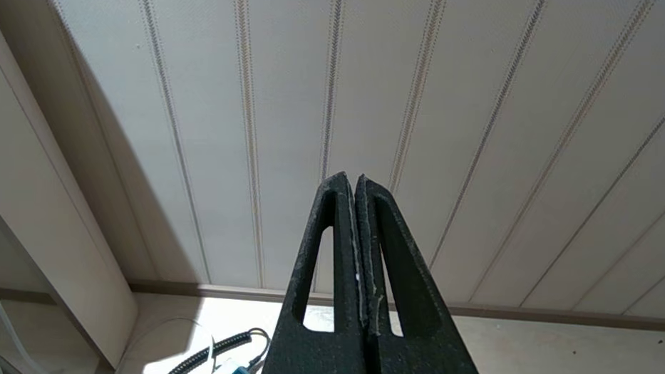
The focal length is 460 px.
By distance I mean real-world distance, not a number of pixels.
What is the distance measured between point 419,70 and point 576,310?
30.63 inches

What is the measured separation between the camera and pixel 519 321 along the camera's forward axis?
111.3cm

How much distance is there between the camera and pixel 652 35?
60.4cm

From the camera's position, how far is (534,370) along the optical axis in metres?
1.04

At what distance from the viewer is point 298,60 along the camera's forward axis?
0.65 metres

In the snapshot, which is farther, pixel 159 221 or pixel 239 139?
pixel 159 221

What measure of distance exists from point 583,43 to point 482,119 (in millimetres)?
159

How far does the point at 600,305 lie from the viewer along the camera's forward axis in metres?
1.07

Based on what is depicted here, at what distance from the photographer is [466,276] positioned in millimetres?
1011

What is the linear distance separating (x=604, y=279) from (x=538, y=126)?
0.48m

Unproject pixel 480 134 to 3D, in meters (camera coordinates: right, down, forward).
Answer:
(0.227, -0.079, 0.727)

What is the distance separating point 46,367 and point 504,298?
3.395 feet

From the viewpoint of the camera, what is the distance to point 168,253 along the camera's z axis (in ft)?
3.34

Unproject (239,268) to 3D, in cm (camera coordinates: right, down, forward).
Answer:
(-21.2, 18.7, 104.2)

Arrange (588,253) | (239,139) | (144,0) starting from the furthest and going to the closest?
1. (588,253)
2. (239,139)
3. (144,0)

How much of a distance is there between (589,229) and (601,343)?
0.39 meters

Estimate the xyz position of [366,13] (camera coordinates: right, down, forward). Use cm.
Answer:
(4.2, -21.7, 59.4)

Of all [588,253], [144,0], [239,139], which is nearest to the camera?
[144,0]

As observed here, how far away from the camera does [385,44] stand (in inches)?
24.58

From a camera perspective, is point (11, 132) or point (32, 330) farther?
point (32, 330)

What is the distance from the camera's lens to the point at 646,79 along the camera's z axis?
0.65 metres

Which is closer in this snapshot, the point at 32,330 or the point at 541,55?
the point at 541,55

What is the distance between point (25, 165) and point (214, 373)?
58.7cm
